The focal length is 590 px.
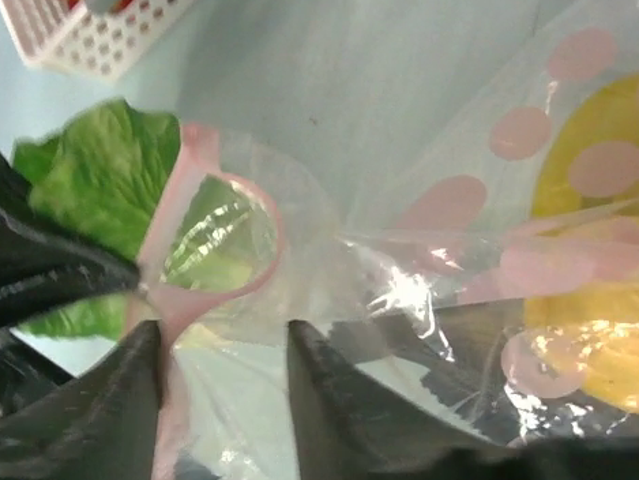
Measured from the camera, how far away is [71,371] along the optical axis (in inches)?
17.84

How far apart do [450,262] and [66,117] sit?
13.60 inches

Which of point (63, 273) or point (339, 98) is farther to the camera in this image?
point (339, 98)

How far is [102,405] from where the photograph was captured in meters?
0.083

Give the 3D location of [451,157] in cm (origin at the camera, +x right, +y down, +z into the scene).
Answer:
(7.1, -4.5, 34.2)

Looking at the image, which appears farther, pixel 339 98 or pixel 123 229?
pixel 339 98

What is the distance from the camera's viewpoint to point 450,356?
323 mm

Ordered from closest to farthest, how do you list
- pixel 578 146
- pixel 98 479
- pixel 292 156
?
pixel 98 479, pixel 578 146, pixel 292 156

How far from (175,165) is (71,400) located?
188mm

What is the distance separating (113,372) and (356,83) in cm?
30.2

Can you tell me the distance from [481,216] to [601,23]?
0.356 feet

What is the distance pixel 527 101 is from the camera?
1.077 ft

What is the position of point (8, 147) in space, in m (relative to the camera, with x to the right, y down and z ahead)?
(-0.290, -0.087, 0.512)

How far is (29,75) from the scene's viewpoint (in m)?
0.507

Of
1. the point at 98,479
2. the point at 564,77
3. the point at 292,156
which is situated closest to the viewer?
the point at 98,479

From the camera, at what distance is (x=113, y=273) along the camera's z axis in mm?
270

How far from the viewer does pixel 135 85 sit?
0.448 metres

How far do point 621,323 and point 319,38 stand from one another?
0.244m

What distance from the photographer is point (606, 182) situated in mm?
268

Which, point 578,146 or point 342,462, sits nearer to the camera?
point 342,462

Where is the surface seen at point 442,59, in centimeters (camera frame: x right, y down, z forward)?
(6.7, -10.2, 34.9)

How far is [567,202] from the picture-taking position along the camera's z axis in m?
0.275
